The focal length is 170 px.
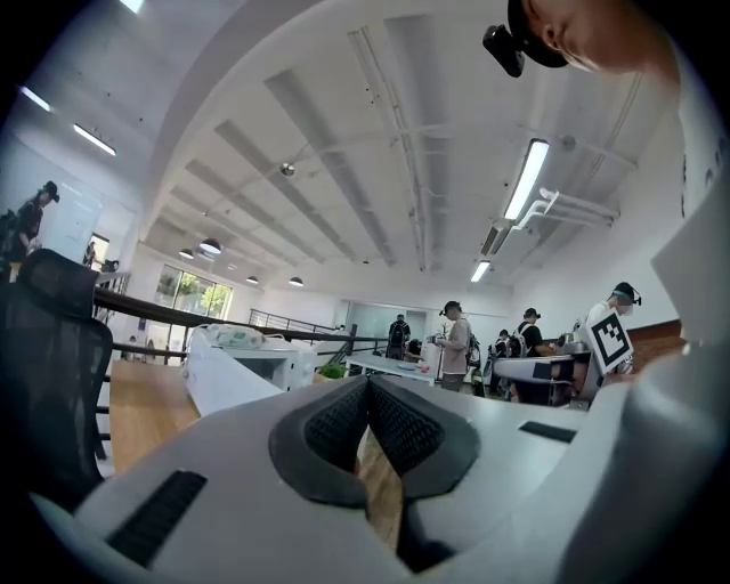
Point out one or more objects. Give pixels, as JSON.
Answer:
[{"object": "microwave", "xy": [245, 364]}]

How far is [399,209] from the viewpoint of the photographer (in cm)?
341.8

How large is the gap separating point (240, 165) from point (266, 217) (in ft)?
5.627

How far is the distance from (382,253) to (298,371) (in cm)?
491.7

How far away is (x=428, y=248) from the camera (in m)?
4.237

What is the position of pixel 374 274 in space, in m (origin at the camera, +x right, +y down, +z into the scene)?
(0.275, -0.589, 6.018)

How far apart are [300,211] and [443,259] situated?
4104 millimetres

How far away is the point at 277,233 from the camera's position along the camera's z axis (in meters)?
4.602

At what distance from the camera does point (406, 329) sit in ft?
12.360

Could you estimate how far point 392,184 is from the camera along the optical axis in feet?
9.188

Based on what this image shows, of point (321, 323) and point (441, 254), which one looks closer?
point (441, 254)

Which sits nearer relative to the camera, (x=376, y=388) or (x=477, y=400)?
(x=477, y=400)

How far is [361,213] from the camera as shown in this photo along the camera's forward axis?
3680 millimetres

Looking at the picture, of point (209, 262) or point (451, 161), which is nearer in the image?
point (451, 161)

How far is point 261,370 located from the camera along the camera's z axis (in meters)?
0.660

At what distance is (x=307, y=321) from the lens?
5.821m

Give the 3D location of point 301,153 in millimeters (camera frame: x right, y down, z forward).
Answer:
(-1096, -2320, 2342)

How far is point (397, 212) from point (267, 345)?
3663 mm
